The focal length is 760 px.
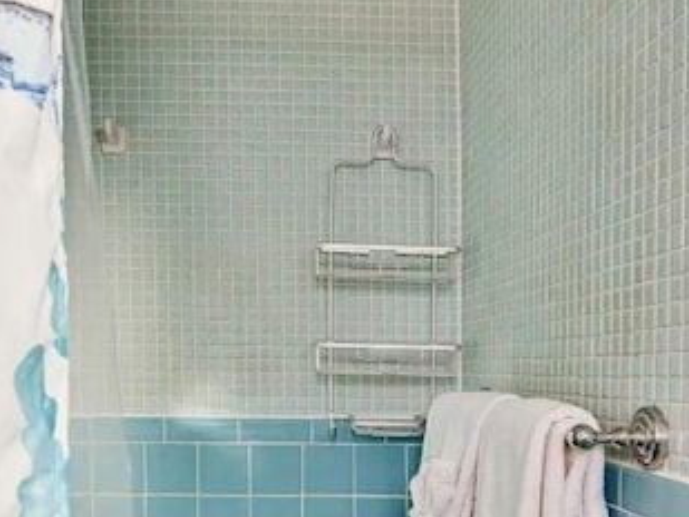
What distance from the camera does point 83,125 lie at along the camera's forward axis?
650 millimetres

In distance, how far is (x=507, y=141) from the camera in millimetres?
1505

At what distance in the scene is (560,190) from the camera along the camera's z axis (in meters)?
1.23

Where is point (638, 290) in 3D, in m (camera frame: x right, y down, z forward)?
(0.38, 0.04, 0.97)

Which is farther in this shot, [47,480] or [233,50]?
[233,50]

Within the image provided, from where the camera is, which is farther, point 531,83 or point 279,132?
point 279,132

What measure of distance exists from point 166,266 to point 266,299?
0.80 feet

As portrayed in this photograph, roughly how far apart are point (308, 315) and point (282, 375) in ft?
0.51

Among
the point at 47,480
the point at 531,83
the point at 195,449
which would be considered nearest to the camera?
the point at 47,480

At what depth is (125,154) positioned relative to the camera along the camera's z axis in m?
1.80

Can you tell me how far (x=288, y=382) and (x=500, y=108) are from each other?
776mm

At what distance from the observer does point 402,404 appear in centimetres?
178

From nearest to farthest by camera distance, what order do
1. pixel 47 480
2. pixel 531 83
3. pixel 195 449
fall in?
pixel 47 480, pixel 531 83, pixel 195 449

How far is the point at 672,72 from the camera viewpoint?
0.90m

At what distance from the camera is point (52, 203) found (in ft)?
1.57

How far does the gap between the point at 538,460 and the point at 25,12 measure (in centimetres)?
76

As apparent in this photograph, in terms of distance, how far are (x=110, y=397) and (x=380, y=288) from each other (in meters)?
1.19

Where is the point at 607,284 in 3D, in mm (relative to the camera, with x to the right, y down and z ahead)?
(371, 38, 1056)

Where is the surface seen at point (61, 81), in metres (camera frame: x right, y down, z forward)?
(-0.19, -0.12, 0.52)

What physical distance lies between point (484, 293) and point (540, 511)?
74cm

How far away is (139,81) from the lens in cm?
182

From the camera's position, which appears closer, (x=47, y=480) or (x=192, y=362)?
(x=47, y=480)

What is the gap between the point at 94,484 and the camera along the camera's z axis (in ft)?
2.00
